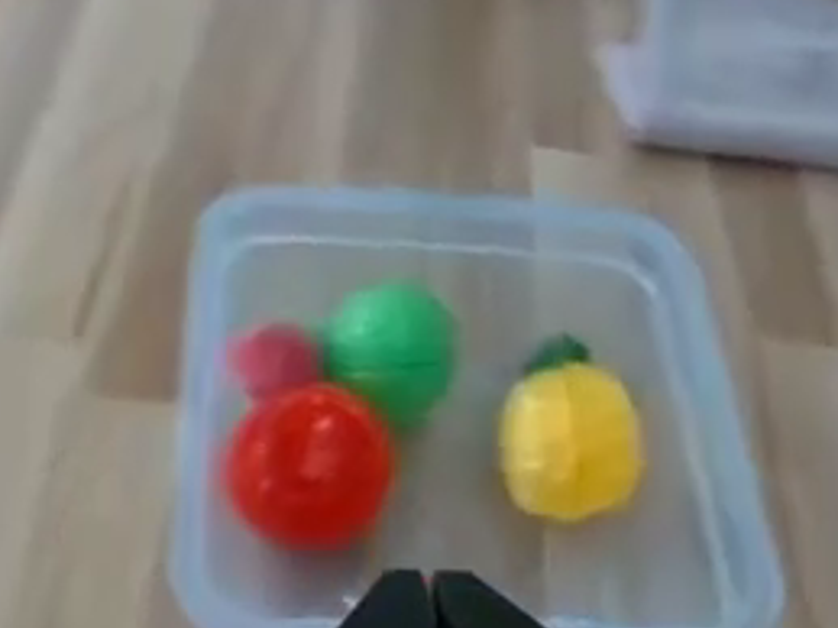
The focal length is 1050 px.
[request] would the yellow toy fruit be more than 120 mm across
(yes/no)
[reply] No
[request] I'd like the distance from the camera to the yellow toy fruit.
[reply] 354 mm
